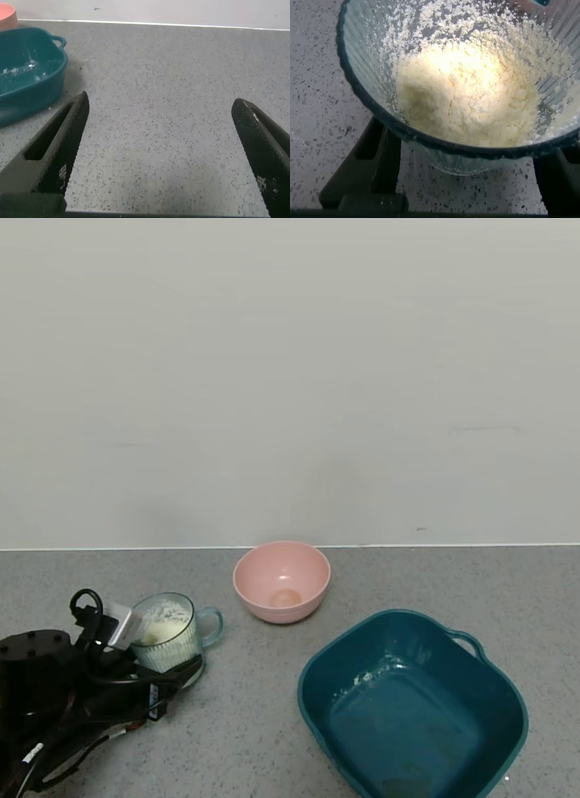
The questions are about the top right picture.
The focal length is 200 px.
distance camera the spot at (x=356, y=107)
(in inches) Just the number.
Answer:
6.7
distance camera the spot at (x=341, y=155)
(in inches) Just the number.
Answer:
6.0
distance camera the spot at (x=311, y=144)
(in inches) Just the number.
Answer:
6.2
